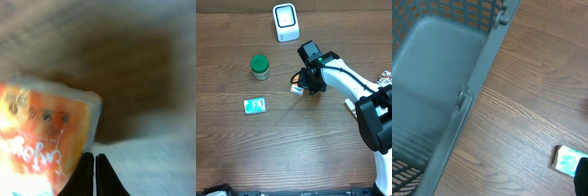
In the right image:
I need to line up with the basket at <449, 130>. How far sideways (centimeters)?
left 1.1
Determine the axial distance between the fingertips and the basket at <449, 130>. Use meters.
0.082
